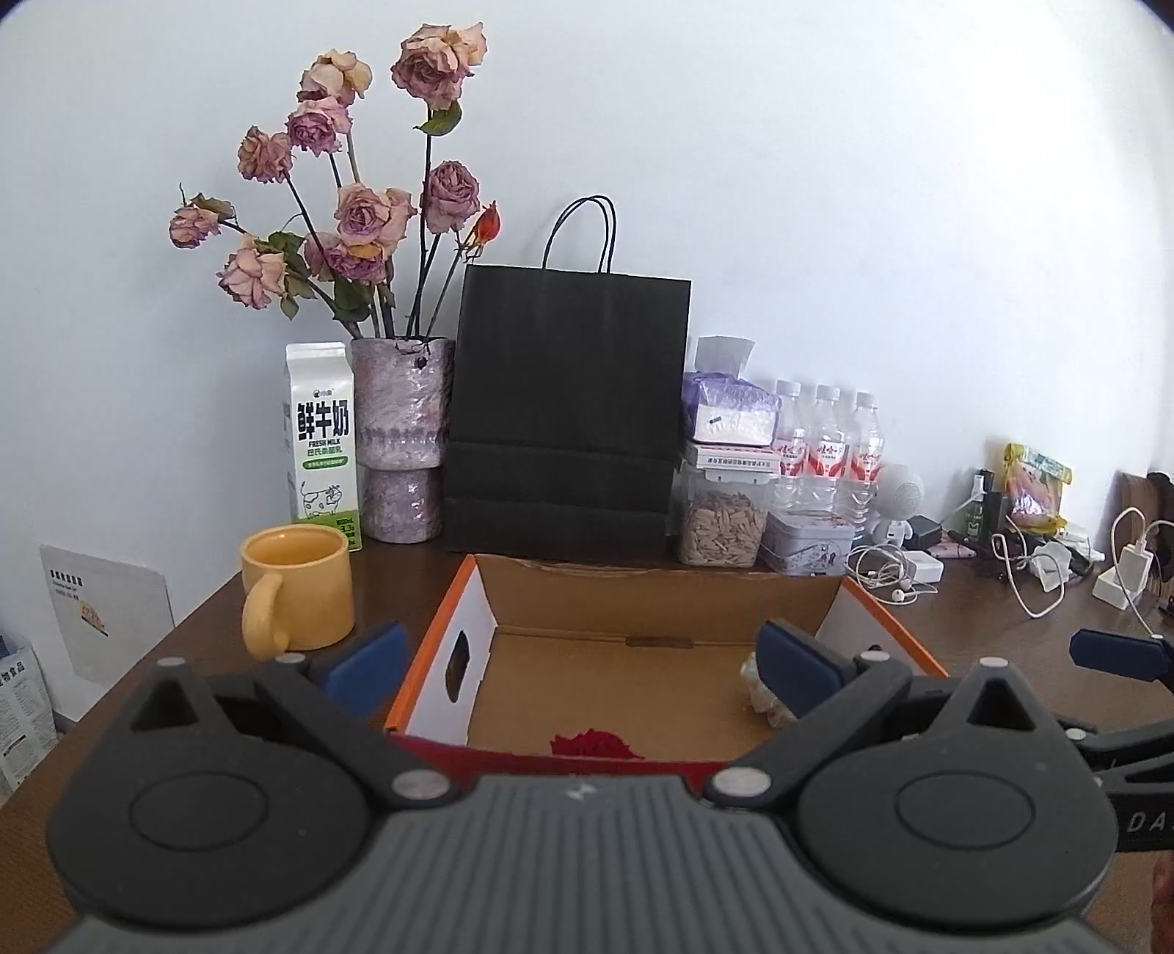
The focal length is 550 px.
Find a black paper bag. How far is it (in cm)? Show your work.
Location: (569, 412)
Endpoints: (454, 366), (680, 386)
Size in the image = √((680 − 454)² + (386 − 366)²) = 227 px
Physical size ≈ 25.0 cm
Distance = focal length × physical size ÷ size in the image = 550 × 25.0 ÷ 227 = 60.6 cm
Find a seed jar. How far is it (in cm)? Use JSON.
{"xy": [723, 525], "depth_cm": 62.8}
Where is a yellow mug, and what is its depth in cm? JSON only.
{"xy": [298, 599], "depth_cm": 37.5}
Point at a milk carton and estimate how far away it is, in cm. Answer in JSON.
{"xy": [321, 448], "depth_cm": 54.1}
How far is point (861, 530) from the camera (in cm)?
72.2
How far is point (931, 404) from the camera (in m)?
0.72
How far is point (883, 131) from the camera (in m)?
0.61
